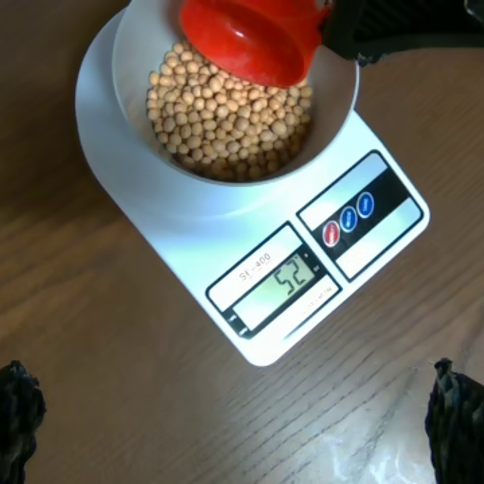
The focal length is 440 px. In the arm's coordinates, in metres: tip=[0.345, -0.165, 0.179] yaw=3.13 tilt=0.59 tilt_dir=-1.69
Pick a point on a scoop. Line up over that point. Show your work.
Scoop: at (257, 35)
Going straight down, the gripper lands at: (216, 335)
Gap right in the picture ≈ 0.014 m
Gap up in the picture ≈ 0.143 m
Picture right, in the arm's axes = (cos(yaw), sin(yaw)) = (cos(3.13), sin(3.13)) = (-1.000, 0.012)
Picture up, in the arm's axes = (-sin(yaw), cos(yaw)) = (-0.012, -1.000)
Move = gap right × picture right + gap up × picture up = 0.014 × (-1.000, 0.012) + 0.143 × (-0.012, -1.000) = (-0.016, -0.143) m
New position = tip + move = (0.345, -0.165) + (-0.016, -0.143) = (0.329, -0.308) m
Distance to move = √((-0.016)² + (-0.143)²) = 0.144 m
Lined up before moving (within 0.02 m)? 0.144 ≥ 0.02, so no
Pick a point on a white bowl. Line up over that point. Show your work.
White bowl: at (149, 31)
Going straight down, the gripper lands at: (216, 335)
Gap right in the picture ≈ -0.039 m
Gap up in the picture ≈ 0.161 m
Picture right, in the arm's axes = (cos(yaw), sin(yaw)) = (cos(3.13), sin(3.13)) = (-1.000, 0.012)
Picture up, in the arm's axes = (-sin(yaw), cos(yaw)) = (-0.012, -1.000)
Move = gap right × picture right + gap up × picture up = -0.039 × (-1.000, 0.012) + 0.161 × (-0.012, -1.000) = (0.037, -0.161) m
New position = tip + move = (0.345, -0.165) + (0.037, -0.161) = (0.382, -0.326) m
Distance to move = √(0.037² + (-0.161)²) = 0.165 m
Lined up before moving (within 0.02 m)? 0.165 ≥ 0.02, so no
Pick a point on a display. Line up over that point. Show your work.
Display: at (291, 277)
Going straight down, the gripper lands at: (216, 335)
Gap right in the picture ≈ 0.044 m
Gap up in the picture ≈ 0.036 m
Picture right, in the arm's axes = (cos(yaw), sin(yaw)) = (cos(3.13), sin(3.13)) = (-1.000, 0.012)
Picture up, in the arm's axes = (-sin(yaw), cos(yaw)) = (-0.012, -1.000)
Move = gap right × picture right + gap up × picture up = 0.044 × (-1.000, 0.012) + 0.036 × (-0.012, -1.000) = (-0.044, -0.035) m
New position = tip + move = (0.345, -0.165) + (-0.044, -0.035) = (0.301, -0.200) m
Distance to move = √((-0.044)² + (-0.035)²) = 0.056 m
Lined up before moving (within 0.02 m)? 0.056 ≥ 0.02, so no
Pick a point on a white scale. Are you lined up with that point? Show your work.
White scale: at (272, 246)
Going straight down, the gripper lands at: (216, 335)
Gap right in the picture ≈ 0.032 m
Gap up in the picture ≈ 0.054 m
Picture right, in the arm's axes = (cos(yaw), sin(yaw)) = (cos(3.13), sin(3.13)) = (-1.000, 0.012)
Picture up, in the arm's axes = (-sin(yaw), cos(yaw)) = (-0.012, -1.000)
Move = gap right × picture right + gap up × picture up = 0.032 × (-1.000, 0.012) + 0.054 × (-0.012, -1.000) = (-0.033, -0.054) m
New position = tip + move = (0.345, -0.165) + (-0.033, -0.054) = (0.312, -0.219) m
Distance to move = √((-0.033)² + (-0.054)²) = 0.063 m
Lined up (within 0.02 m)? 0.063 ≥ 0.02, so no
